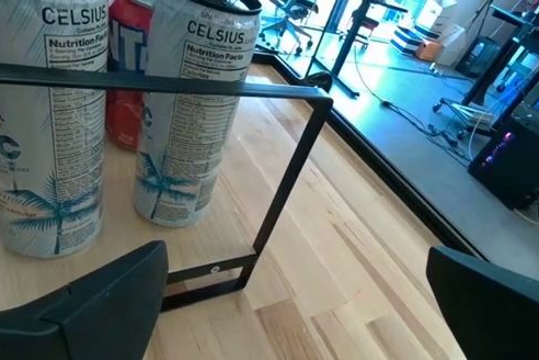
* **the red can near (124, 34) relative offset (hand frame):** 11.6 centimeters to the left, 7.6 centimeters up, 17.9 centimeters forward
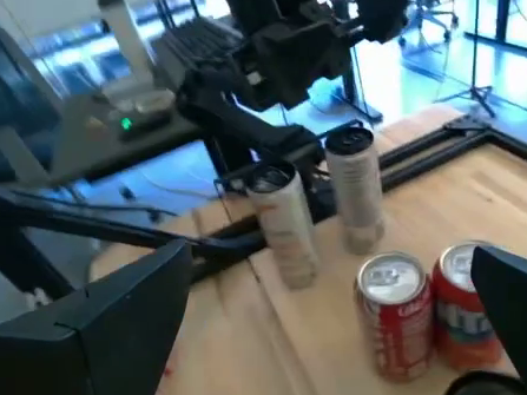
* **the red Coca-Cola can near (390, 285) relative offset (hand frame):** 5.9 centimeters to the right, 12.3 centimeters down, 16.5 centimeters forward
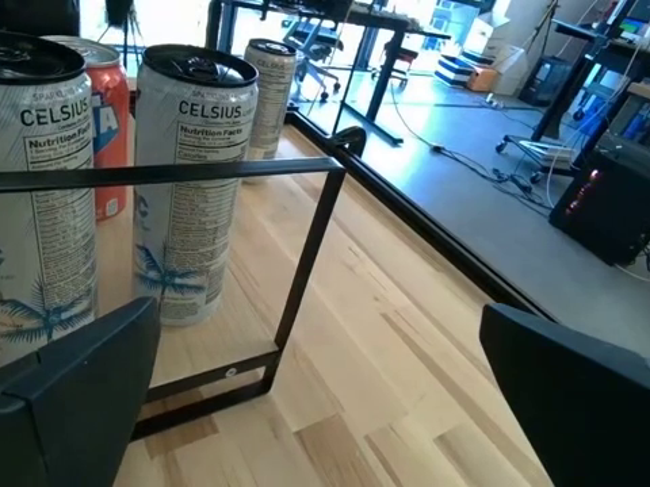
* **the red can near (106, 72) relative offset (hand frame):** 12.9 centimeters to the left, 6.1 centimeters up, 20.8 centimeters forward
